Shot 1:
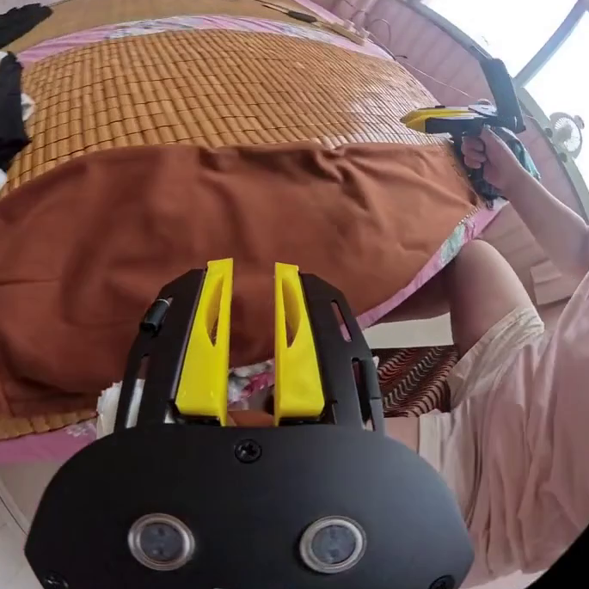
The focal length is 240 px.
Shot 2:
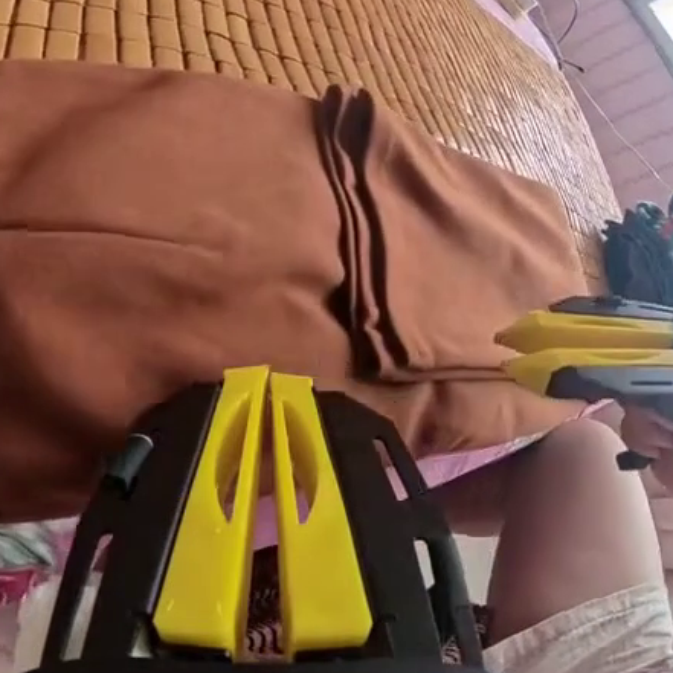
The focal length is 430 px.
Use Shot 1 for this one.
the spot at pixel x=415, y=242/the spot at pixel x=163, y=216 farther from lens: the spot at pixel x=415, y=242
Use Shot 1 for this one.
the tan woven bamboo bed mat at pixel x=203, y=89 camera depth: 35.6 cm
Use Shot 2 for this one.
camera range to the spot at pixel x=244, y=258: 20.6 cm
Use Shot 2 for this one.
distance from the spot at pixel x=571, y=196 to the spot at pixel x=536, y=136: 13.2 cm
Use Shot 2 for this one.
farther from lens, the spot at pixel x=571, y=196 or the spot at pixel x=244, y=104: the spot at pixel x=571, y=196
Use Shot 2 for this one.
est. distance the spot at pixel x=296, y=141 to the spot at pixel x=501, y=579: 47.4 cm
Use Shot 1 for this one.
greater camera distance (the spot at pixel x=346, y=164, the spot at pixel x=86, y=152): the spot at pixel x=346, y=164
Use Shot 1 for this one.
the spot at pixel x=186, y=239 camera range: 26.8 cm
